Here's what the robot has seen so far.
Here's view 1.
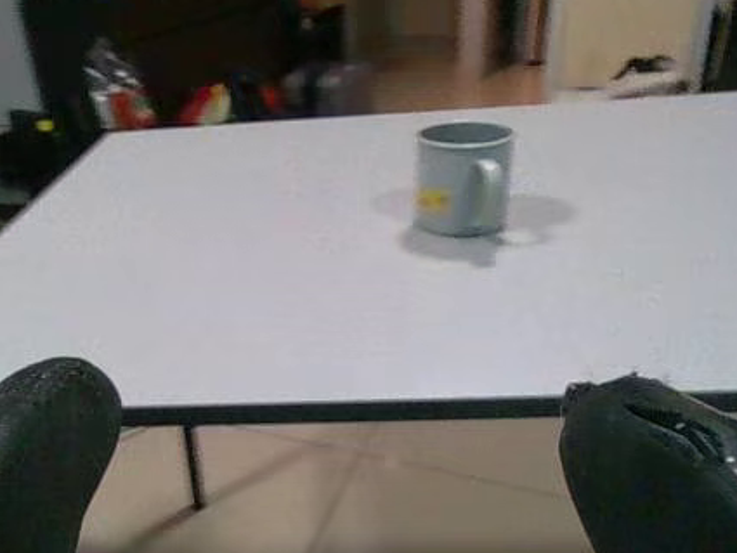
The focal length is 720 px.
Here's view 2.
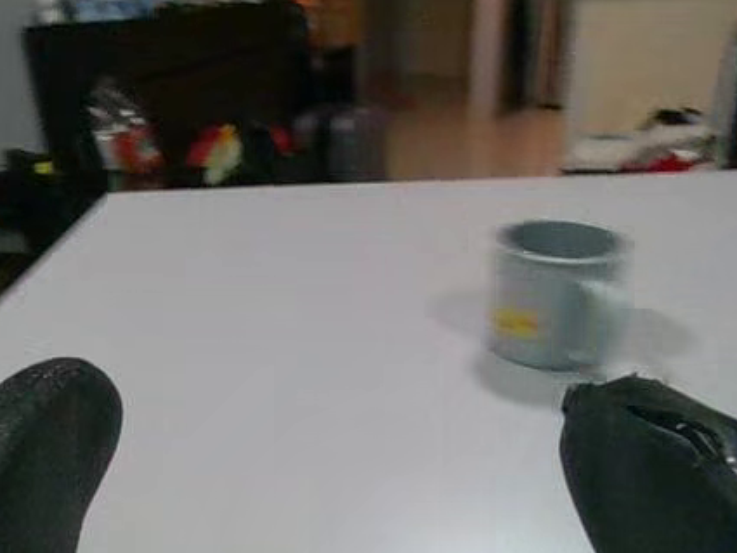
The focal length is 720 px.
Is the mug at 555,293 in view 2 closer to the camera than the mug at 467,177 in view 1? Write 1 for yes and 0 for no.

1

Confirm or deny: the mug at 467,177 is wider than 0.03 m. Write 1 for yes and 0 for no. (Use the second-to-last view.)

1

